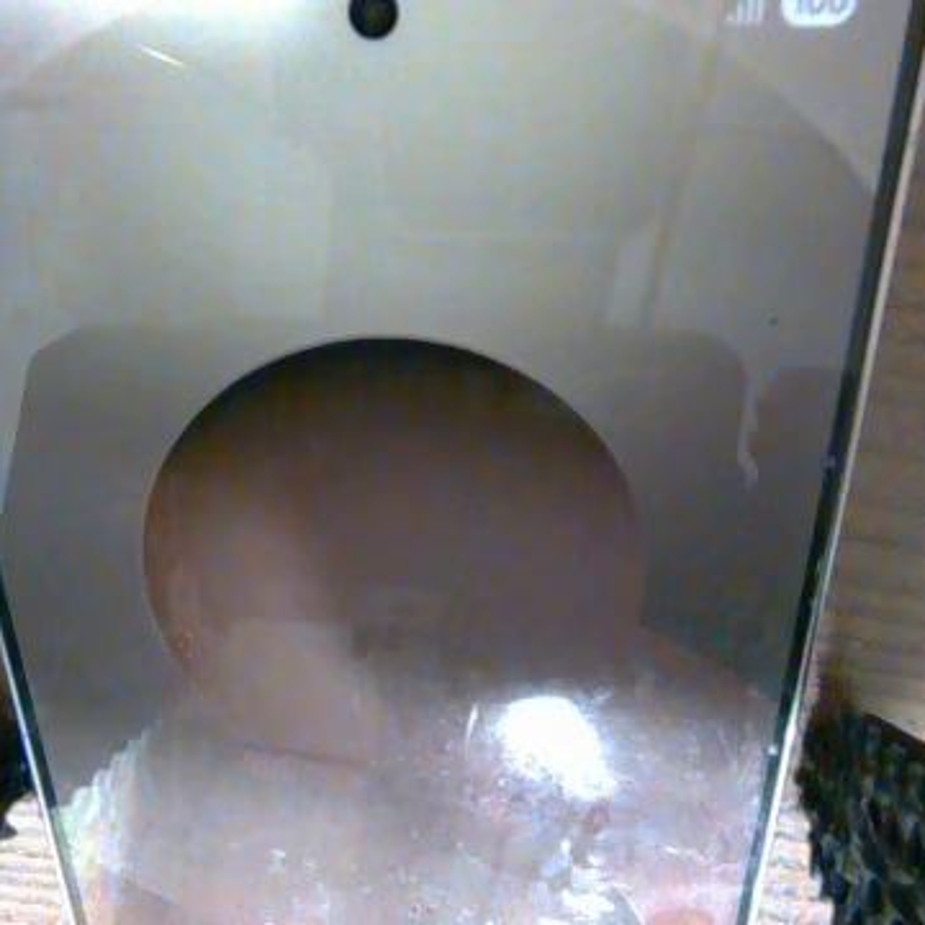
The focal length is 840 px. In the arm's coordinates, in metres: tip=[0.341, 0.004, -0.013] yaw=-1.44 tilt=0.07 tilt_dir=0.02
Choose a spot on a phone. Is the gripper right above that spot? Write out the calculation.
Phone: at (409, 307)
Where the gripper would land: (407, 759)
Gap right in the image ≈ -0.001 m
Gap up in the image ≈ 0.054 m
Image right, in the arm's axes = (cos(yaw), sin(yaw)) = (cos(-1.44), sin(-1.44)) = (0.130, -0.991)
Image up, in the arm's axes = (-sin(yaw), cos(yaw)) = (0.991, 0.130)
Move = gap right · image right + gap up · image up = -0.001 · (0.130, -0.991) + 0.054 · (0.991, 0.130) = (0.053, 0.008) m
Target = tip + move = (0.341, 0.004) + (0.053, 0.008) = (0.394, 0.012) m
Length of the move = √(0.053² + 0.008²) = 0.054 m
Lined up (within 0.02 m)? 0.054 ≥ 0.02, so no
